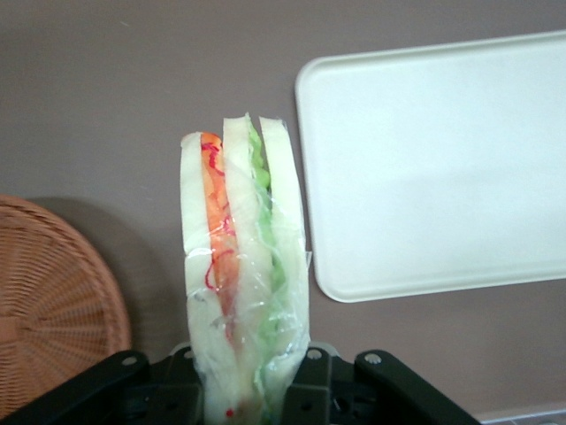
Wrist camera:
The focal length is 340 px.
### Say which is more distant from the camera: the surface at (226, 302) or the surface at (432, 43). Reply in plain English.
Of the surface at (226, 302) and the surface at (432, 43), the one with the larger depth is the surface at (432, 43).

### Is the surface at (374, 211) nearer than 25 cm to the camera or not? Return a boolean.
False

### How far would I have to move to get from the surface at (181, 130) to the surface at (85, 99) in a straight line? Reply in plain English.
From the surface at (181, 130) to the surface at (85, 99) it is 11.4 cm.

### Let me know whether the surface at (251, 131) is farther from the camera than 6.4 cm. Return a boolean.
True

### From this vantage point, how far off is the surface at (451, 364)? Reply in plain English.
Seen from the camera, the surface at (451, 364) lies at a depth of 38.7 cm.

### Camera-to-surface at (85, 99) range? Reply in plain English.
The camera's distance to the surface at (85, 99) comes out to 38.1 cm.

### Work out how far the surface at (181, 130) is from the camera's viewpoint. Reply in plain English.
The depth of the surface at (181, 130) is 38.2 cm.

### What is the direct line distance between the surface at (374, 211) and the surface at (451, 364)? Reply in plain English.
The distance from the surface at (374, 211) to the surface at (451, 364) is 19.6 cm.

